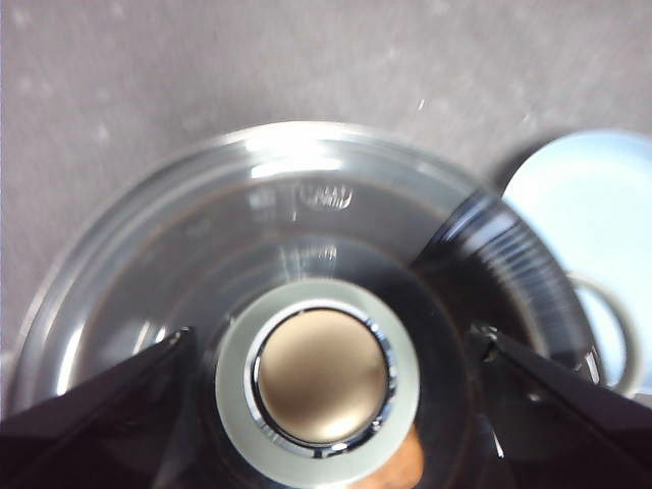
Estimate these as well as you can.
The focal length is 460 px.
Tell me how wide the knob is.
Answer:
That'd be about 3.9cm.
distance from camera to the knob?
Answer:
It's roughly 14.0cm from the lens.
